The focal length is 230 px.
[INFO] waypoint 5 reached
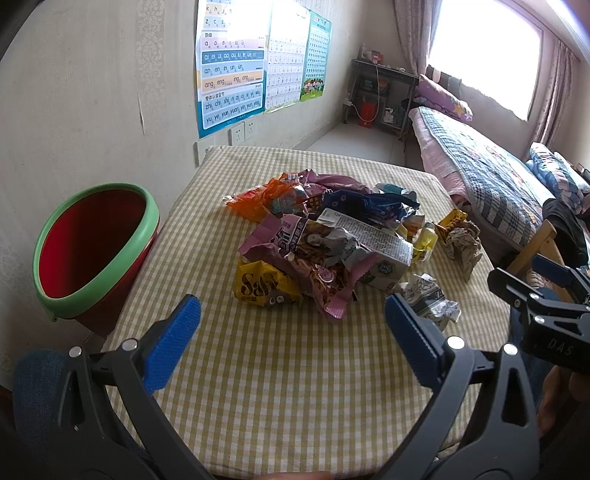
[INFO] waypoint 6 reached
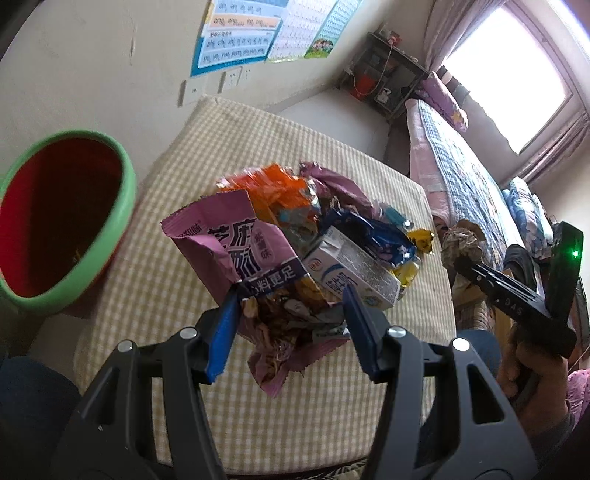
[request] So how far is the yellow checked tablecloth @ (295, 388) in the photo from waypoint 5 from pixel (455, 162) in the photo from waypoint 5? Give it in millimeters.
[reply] 661
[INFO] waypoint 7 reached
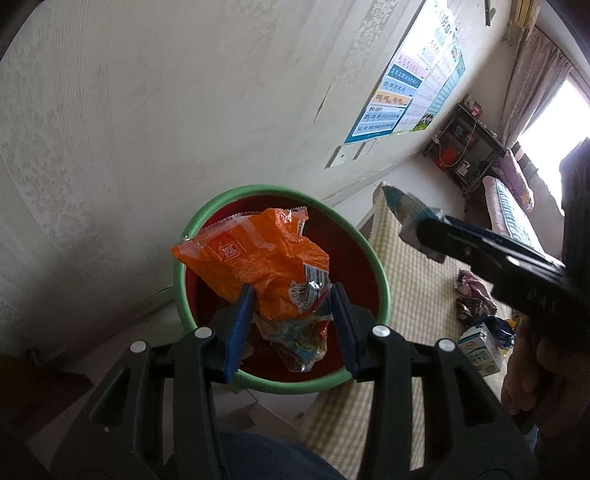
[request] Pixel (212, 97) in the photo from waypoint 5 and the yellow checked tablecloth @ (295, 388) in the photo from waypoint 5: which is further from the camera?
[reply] pixel (212, 97) in the photo from waypoint 5
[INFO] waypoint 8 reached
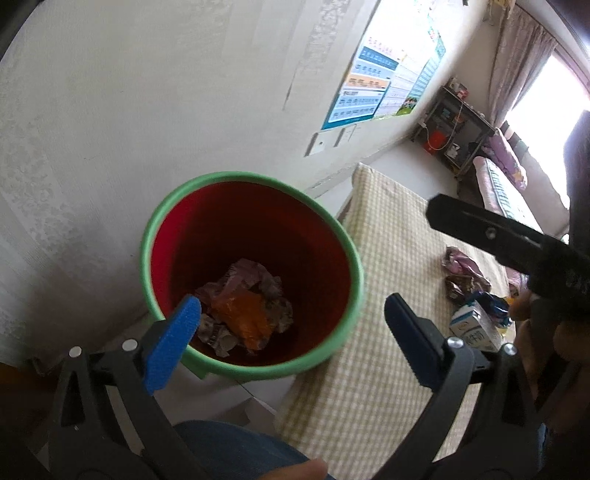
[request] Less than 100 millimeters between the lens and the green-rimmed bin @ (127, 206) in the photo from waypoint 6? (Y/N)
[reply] N
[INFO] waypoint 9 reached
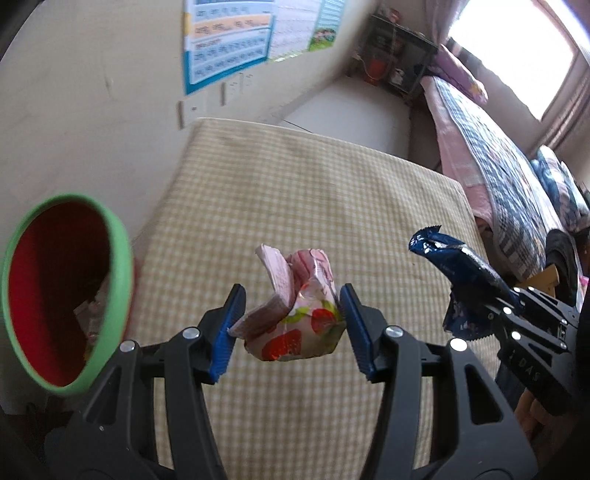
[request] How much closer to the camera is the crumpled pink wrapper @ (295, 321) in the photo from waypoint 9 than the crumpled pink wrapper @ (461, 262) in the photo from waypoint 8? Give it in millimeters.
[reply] 246
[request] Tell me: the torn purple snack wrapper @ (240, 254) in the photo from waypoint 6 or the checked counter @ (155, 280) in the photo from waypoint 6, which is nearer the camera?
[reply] torn purple snack wrapper
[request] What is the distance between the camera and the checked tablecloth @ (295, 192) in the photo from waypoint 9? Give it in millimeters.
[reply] 282
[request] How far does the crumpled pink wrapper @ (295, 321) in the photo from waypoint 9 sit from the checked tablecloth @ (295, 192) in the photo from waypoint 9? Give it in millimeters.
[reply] 204
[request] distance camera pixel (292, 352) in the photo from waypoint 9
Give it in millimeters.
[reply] 97
